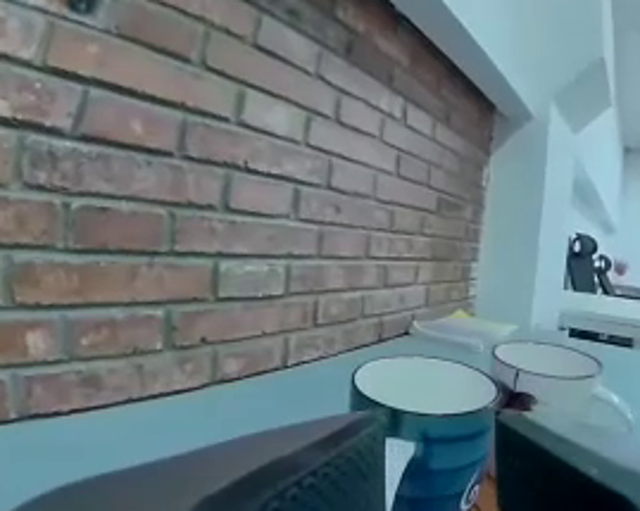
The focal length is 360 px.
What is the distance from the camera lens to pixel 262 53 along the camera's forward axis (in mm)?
488

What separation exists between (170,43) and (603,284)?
10.199ft

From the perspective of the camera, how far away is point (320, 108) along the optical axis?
1.871 feet

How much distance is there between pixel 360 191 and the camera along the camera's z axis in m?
0.659

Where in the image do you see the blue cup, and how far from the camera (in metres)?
[434, 457], 0.137 metres

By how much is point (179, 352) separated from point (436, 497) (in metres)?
0.402

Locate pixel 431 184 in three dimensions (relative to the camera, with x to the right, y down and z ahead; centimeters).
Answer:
(26.0, -17.3, 81.8)

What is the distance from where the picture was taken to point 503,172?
0.997m

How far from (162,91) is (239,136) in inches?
4.51

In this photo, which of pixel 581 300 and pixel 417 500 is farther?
pixel 581 300

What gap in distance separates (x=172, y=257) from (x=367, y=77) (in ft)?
1.500

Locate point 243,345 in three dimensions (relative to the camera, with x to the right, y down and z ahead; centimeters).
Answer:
(-11.3, 12.9, 53.4)

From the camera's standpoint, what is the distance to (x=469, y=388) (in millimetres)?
170

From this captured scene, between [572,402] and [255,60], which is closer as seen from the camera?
[572,402]

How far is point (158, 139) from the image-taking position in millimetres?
423

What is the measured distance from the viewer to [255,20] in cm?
47.0

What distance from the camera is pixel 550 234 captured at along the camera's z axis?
979 millimetres

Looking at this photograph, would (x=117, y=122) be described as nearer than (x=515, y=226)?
Yes
